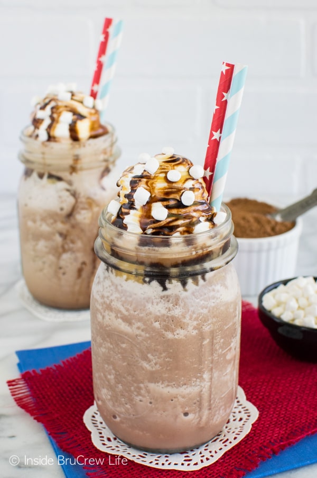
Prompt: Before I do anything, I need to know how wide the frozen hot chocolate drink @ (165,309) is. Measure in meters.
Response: ~0.078 m.

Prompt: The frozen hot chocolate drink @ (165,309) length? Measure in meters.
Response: ~0.159 m.

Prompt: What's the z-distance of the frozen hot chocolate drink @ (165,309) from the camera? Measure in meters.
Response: ~0.484 m.

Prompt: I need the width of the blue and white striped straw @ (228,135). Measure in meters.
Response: ~0.006 m.

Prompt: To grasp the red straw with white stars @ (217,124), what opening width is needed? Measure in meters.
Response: ~0.006 m.

